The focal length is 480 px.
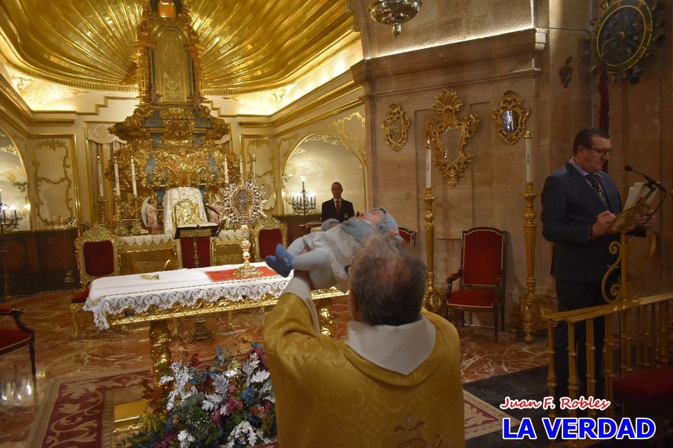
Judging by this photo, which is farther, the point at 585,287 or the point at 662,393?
the point at 585,287

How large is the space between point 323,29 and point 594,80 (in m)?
5.91

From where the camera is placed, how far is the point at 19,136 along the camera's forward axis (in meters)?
9.71

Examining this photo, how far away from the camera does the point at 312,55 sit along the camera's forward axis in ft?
34.3

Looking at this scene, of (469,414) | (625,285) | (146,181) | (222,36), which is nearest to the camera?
(625,285)

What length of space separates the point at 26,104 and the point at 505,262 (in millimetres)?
9785

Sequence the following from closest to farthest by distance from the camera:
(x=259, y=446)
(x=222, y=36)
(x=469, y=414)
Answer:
(x=259, y=446), (x=469, y=414), (x=222, y=36)

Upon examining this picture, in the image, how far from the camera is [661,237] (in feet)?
13.9

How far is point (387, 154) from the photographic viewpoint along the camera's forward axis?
6.15 meters

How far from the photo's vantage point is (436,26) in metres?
5.65

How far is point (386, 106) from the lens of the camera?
6082 millimetres

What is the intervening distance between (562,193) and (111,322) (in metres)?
3.07

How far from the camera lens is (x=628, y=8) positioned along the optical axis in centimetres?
421

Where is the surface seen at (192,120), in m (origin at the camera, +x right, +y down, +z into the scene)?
(-3.03, -2.18, 10.14)

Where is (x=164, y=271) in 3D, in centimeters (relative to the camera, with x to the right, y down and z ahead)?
(-149, 42, 419)

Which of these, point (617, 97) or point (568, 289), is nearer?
point (568, 289)

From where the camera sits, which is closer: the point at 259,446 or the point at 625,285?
the point at 259,446

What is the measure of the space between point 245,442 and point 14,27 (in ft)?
32.1

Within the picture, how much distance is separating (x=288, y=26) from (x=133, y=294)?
29.0 feet

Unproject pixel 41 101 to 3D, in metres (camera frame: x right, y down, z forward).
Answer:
(-6.56, -2.73, 10.74)

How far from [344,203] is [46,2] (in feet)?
25.7

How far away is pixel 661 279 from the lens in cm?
424

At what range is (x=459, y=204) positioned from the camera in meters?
5.68
